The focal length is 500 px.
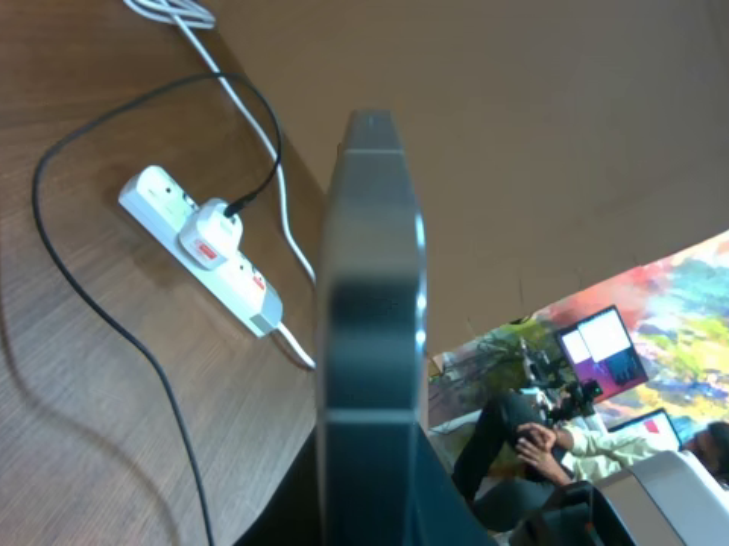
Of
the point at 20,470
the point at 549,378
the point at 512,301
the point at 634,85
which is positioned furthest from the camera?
the point at 549,378

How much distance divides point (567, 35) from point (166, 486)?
0.79 m

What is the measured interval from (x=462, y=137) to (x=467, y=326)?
38.5 centimetres

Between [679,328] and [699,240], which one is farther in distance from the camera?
[679,328]

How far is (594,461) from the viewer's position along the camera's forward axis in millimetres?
1772

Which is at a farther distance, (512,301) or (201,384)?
(512,301)

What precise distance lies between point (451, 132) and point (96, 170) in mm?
571

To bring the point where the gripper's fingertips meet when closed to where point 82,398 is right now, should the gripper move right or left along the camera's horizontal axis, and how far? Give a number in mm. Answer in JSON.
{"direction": "left", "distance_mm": 190}

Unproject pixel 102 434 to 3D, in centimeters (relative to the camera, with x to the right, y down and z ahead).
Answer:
(-17.8, 11.0, 33.3)

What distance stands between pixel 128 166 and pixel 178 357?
0.19 m

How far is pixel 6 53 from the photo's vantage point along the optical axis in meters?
0.40

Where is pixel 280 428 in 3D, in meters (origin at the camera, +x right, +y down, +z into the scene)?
(-0.086, 0.159, 0.504)

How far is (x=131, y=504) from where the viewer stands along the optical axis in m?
0.33

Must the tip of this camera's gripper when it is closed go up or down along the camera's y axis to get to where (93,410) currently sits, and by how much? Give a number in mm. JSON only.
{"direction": "down", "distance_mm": 60}

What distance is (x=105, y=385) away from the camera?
13.82 inches

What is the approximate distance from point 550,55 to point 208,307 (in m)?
0.64

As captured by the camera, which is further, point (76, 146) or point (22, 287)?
point (76, 146)

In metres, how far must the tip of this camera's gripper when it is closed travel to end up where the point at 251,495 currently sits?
0.38

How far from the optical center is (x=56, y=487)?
293 mm

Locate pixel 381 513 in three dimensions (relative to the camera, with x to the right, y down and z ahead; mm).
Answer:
(2, 29, 58)

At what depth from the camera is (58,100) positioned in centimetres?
42.8

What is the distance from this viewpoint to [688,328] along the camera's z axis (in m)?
2.48

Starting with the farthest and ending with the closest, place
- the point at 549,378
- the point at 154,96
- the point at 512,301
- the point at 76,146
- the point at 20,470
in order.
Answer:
the point at 549,378, the point at 512,301, the point at 154,96, the point at 76,146, the point at 20,470

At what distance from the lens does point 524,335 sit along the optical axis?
2637 mm

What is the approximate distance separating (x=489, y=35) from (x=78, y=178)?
62.3 centimetres

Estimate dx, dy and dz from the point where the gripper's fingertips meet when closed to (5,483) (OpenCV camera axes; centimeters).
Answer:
(-19.8, 8.3, 17.5)

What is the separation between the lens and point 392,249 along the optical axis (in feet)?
0.18
